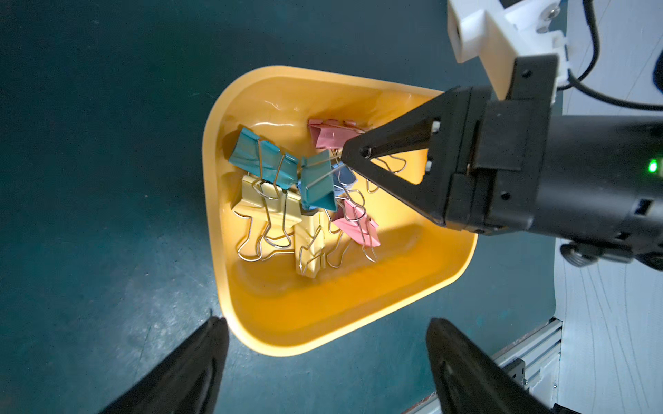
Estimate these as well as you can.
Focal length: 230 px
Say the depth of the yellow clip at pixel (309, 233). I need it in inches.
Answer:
7.6 in from the camera.
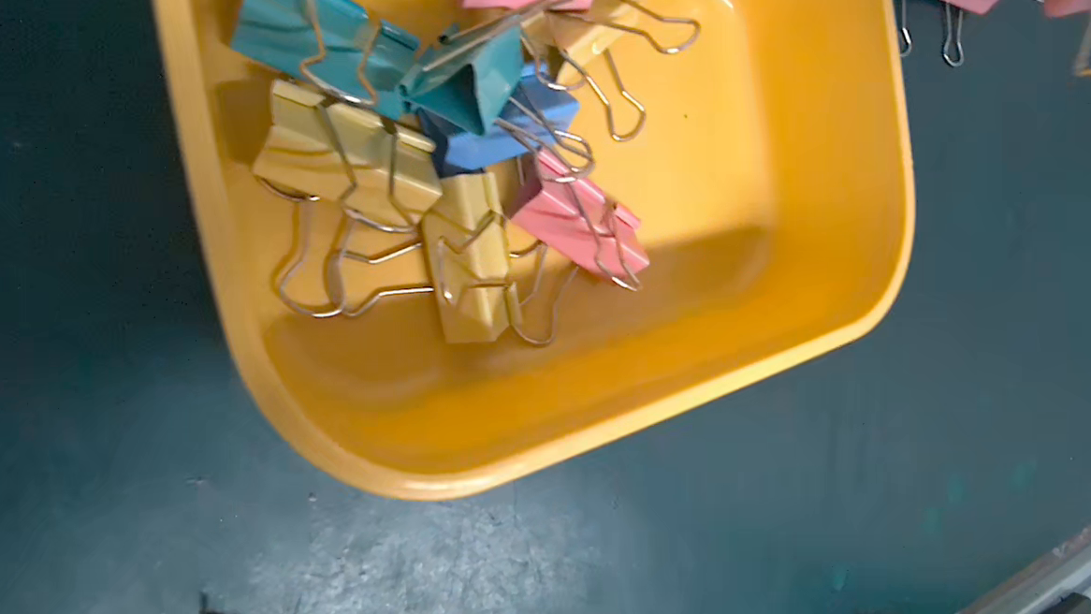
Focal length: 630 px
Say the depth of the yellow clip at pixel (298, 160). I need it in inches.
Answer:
6.8 in from the camera.
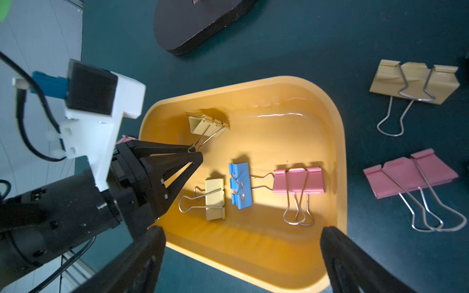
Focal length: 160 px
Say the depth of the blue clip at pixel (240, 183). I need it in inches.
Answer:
8.3 in from the camera.
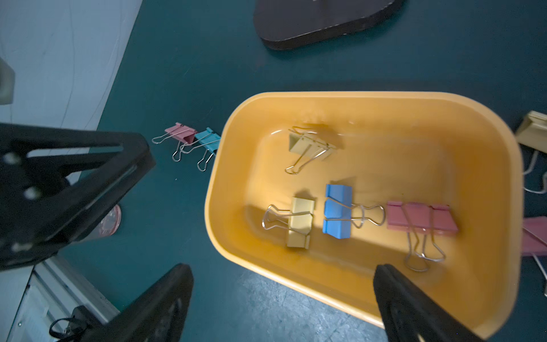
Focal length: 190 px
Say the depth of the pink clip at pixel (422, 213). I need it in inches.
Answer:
7.1 in from the camera.
